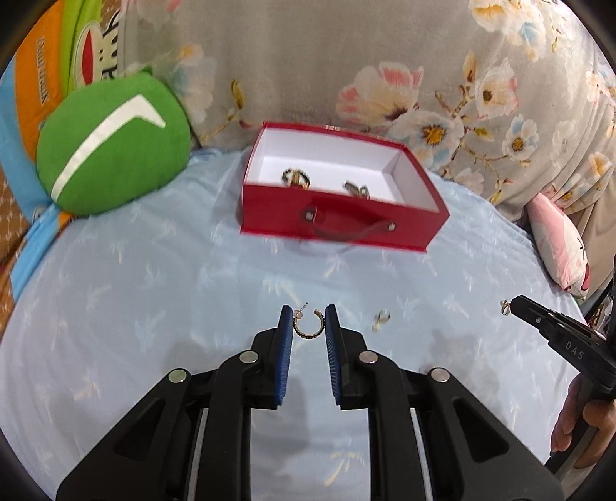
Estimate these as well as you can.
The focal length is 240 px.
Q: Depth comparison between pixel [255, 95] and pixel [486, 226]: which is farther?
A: pixel [486, 226]
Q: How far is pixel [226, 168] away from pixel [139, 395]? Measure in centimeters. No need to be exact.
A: 40
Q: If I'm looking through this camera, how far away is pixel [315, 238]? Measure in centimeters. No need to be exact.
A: 37
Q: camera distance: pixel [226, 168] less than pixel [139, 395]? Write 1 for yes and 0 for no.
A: 0
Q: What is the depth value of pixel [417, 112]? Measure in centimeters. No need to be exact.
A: 45
